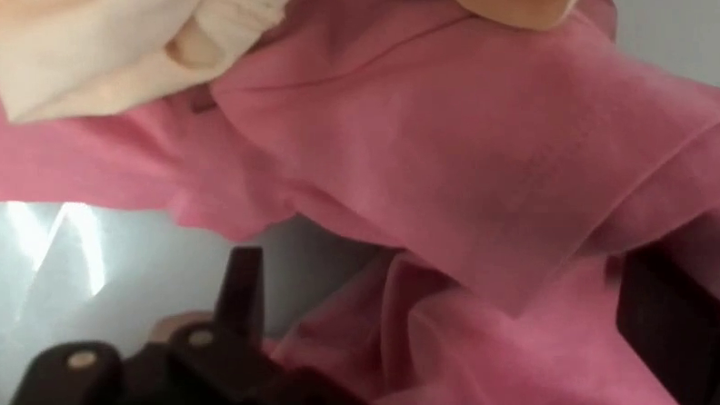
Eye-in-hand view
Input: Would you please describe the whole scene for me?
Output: A close-up view shows folded and crumpled pink fabric spread across most of the picture. A cream-coloured item is at the upper left, and part of a tan object shows at the top edge. Dark gripper parts are visible along the bottom and at the right, with bright reflections on the pale background at the left.
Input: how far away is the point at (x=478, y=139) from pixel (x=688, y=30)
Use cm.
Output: It comes to 7.0 centimeters.
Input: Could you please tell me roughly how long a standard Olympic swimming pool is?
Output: 50 metres.
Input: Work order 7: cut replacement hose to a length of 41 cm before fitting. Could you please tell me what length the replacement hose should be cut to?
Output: The replacement hose should be cut to 41 cm.
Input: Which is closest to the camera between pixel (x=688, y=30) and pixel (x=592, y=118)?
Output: Closer: pixel (x=592, y=118)
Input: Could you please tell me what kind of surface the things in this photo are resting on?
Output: They appear to be on a smooth, shiny, pale grey surface.
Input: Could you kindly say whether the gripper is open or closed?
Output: It looks open.
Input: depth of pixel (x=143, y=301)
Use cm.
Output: 22.5 centimeters.
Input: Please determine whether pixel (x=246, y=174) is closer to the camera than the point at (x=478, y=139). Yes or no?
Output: No
